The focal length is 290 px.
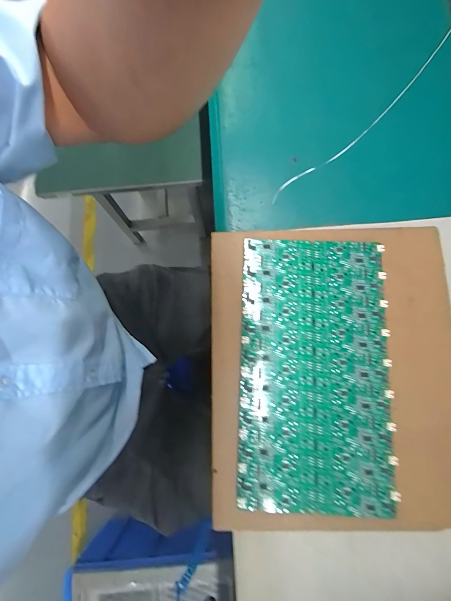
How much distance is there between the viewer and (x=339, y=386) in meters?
0.274

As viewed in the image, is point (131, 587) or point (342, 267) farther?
point (131, 587)

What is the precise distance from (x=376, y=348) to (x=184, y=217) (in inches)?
32.65

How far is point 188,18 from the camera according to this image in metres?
0.097

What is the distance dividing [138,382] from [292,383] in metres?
0.256

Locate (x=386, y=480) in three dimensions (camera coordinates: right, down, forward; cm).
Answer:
(14.1, 15.7, 25.6)

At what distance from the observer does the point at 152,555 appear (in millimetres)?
734

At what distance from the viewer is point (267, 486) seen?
26.0cm

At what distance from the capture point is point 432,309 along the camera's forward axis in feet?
0.977

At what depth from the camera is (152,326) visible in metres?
0.490

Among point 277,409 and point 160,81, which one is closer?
point 160,81

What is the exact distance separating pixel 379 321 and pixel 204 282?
0.286 metres

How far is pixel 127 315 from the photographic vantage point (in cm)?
48.5

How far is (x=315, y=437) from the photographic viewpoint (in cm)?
26.7

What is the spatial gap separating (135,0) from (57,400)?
0.315 m

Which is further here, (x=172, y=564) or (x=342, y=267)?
(x=172, y=564)

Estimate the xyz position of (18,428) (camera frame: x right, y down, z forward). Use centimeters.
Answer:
(-18.2, 11.3, 25.8)

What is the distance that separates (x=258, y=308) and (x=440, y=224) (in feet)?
0.690

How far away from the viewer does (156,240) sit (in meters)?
1.118

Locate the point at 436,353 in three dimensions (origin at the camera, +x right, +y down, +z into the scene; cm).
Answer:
(20.9, 5.2, 29.0)

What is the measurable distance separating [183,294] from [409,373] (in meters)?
0.339

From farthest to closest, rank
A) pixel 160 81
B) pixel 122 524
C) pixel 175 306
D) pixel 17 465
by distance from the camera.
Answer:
pixel 122 524 → pixel 175 306 → pixel 17 465 → pixel 160 81

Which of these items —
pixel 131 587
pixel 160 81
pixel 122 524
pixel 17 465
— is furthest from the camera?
pixel 122 524
